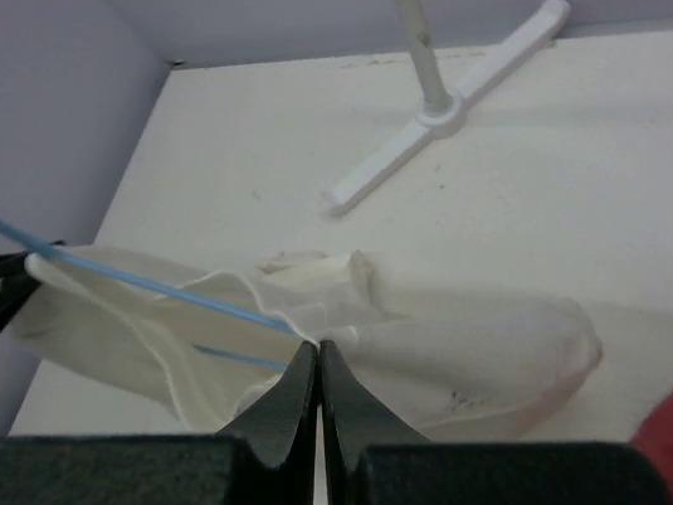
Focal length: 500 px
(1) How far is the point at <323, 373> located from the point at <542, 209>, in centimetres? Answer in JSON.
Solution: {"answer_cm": 47.4}
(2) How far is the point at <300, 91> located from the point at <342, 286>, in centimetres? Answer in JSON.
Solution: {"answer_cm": 35.4}
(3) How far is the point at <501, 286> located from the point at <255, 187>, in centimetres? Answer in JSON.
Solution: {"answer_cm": 37.2}
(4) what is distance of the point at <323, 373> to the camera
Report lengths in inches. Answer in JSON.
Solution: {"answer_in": 4.6}
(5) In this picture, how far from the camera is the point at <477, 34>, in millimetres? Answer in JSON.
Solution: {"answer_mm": 665}
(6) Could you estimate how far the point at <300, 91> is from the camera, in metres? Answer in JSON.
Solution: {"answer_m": 0.756}
